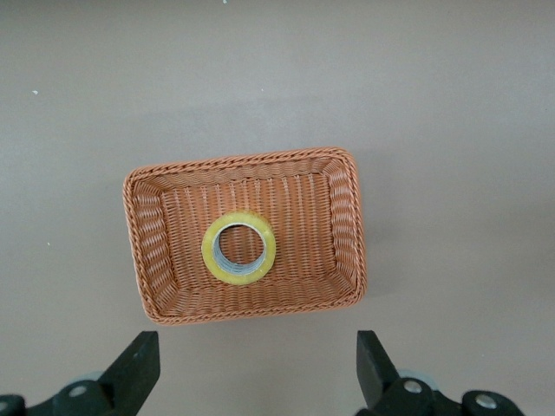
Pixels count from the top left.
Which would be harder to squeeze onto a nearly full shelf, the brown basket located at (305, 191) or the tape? the brown basket
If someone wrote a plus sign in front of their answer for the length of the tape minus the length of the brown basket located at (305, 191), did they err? yes
